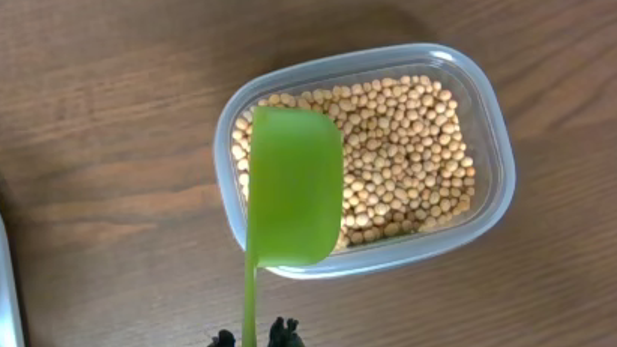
Which is closer to the camera if you compare the spot at pixel (349, 95) and the spot at pixel (517, 81)? Answer in JSON.
Answer: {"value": "spot at pixel (349, 95)"}
I wonder if the spot at pixel (569, 218) is further away from the camera than the spot at pixel (425, 92). Answer in JSON.
Answer: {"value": true}
Give the 3D distance separating the spot at pixel (51, 30) and the spot at pixel (517, 81). (Unit: mm) Answer in JSON.
Answer: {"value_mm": 338}
